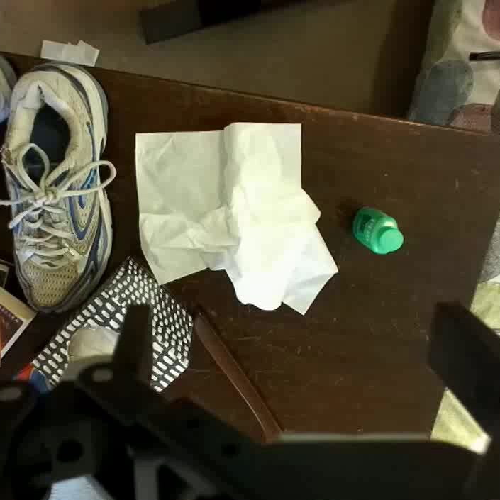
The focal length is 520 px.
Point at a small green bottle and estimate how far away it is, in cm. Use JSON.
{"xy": [376, 230], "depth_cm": 51.3}
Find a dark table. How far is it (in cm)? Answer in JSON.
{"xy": [363, 347], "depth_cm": 63.2}
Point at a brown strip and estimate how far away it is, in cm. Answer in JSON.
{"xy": [238, 379], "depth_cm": 64.4}
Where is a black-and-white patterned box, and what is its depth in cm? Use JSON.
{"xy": [172, 326], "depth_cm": 54.6}
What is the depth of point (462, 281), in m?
0.61
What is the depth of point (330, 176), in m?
0.58
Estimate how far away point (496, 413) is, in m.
0.13
